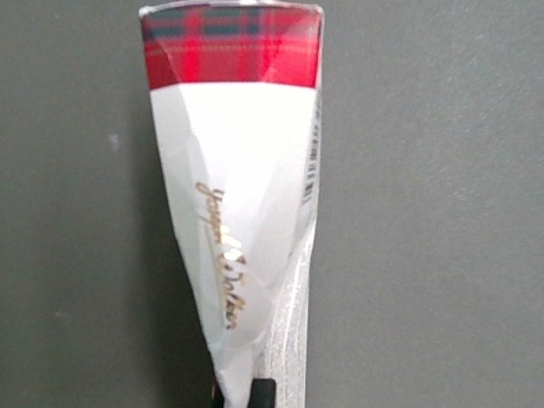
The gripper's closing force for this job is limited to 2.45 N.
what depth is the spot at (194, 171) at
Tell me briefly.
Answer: Estimated at 12.6 cm.
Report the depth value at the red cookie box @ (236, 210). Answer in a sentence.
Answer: It's roughly 12.5 cm from the lens.
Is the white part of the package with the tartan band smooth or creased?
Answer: The white part of the package looks creased.
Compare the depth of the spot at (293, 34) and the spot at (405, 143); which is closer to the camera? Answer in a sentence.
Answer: The spot at (293, 34) is closest.
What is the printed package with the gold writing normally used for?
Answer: Holding a packaged product for sale
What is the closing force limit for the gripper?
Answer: 2.45 N
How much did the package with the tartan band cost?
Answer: Can't tell the price from the photo
